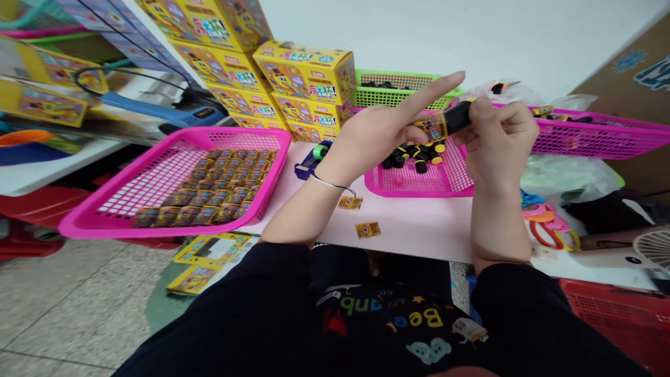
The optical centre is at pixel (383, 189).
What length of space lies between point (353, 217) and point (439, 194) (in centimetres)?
20.0

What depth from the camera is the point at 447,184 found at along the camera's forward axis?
46.0 cm

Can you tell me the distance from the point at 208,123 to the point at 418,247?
2.416ft

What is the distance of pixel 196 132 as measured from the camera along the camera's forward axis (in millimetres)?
416

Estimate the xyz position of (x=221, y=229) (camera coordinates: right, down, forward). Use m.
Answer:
(-0.263, 0.087, 0.269)

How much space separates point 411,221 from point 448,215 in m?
0.095

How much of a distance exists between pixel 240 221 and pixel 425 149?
0.497 m

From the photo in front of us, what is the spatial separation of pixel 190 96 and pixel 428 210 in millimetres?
976

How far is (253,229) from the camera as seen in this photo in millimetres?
349

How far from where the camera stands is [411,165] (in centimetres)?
49.9

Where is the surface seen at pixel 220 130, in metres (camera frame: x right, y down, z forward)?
(-0.419, -0.198, 0.427)

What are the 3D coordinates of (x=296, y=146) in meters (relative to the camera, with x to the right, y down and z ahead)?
(-0.280, -0.179, 0.535)

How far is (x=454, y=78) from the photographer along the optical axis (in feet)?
0.378

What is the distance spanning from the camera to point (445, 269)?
492 mm

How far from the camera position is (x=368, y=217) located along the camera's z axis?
0.385 m

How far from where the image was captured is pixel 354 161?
175mm

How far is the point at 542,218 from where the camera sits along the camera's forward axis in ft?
1.352

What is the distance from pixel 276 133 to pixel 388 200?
0.374m
